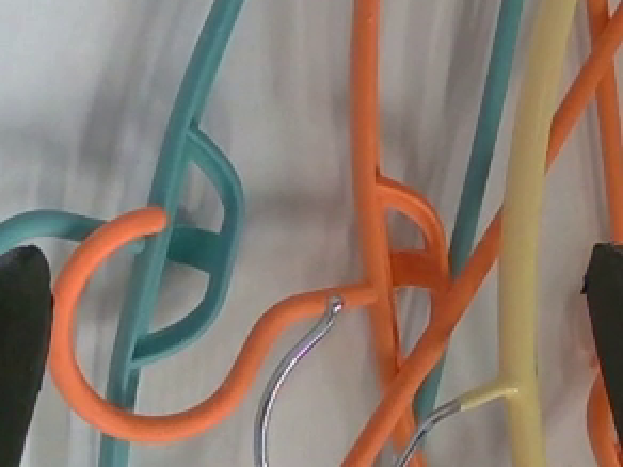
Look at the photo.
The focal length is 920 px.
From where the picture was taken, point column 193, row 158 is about 0.237 m away.
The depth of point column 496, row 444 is 0.307 m.
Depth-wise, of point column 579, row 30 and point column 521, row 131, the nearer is point column 521, row 131.
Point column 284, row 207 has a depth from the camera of 0.266 m.
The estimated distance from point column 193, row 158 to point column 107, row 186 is 0.026 m.
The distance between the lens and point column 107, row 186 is 0.246 m.
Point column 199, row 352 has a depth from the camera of 0.262 m.
